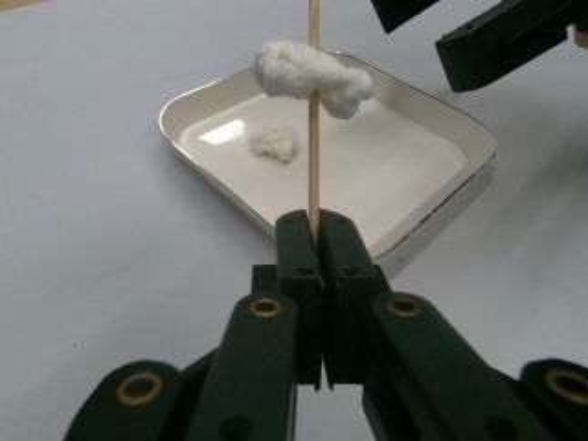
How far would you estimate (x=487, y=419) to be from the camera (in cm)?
4.8

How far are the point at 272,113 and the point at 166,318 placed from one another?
0.152m

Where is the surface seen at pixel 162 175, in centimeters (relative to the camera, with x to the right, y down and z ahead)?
(-7.1, -2.4, 21.2)

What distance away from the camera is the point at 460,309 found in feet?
0.578

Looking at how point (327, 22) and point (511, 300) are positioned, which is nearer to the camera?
point (511, 300)

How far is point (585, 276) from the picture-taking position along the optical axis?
195mm

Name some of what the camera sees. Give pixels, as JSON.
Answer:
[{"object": "skewer", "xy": [313, 138]}]

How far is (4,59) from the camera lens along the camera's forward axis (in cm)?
27.5

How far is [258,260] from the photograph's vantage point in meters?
0.182

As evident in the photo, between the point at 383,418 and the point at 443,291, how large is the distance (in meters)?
0.124

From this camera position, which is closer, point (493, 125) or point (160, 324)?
point (160, 324)

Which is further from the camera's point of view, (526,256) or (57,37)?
(57,37)

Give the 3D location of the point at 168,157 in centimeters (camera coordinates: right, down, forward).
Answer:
(-7.2, -3.6, 22.2)

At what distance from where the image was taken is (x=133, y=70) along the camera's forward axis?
27.9 cm

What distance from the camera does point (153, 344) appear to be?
0.151m

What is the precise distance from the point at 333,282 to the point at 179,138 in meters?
0.177

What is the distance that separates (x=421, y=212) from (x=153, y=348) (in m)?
0.145

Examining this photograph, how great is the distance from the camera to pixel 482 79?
157mm
